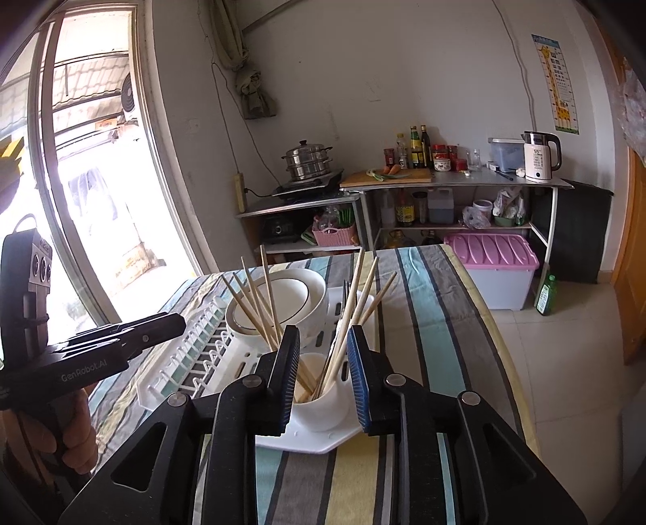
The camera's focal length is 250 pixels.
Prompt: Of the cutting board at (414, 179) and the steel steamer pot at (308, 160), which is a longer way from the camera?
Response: The steel steamer pot.

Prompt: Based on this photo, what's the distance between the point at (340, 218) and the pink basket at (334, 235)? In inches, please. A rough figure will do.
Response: Approx. 4 inches.

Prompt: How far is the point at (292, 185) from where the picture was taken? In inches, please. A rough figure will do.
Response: Approx. 50 inches.

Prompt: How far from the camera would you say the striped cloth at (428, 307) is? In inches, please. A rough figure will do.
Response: Approx. 14 inches.

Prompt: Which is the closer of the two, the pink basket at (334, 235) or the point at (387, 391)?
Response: The point at (387, 391).

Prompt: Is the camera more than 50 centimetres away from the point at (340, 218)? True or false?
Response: True.

